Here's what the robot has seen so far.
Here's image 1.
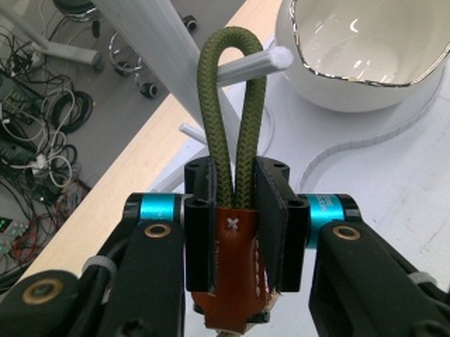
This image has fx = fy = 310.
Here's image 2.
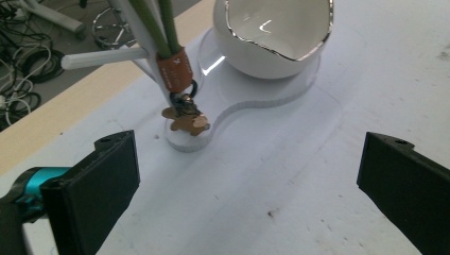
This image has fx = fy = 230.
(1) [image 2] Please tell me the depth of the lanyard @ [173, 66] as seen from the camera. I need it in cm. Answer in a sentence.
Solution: It's roughly 15.7 centimetres from the lens.
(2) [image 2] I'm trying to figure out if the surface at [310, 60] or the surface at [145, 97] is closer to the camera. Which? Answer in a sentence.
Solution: The nearer one is the surface at [310, 60].
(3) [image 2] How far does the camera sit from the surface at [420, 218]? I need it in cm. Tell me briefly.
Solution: Maybe 6.9 centimetres.
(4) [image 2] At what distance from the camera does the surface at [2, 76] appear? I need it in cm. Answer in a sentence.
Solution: I'd estimate 119.7 centimetres.
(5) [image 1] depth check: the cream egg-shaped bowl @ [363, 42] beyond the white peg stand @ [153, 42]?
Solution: yep
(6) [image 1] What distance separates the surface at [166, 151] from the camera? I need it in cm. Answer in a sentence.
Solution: That's 37.7 centimetres.
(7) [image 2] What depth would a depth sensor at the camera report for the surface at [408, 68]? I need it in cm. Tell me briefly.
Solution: Roughly 31.2 centimetres.
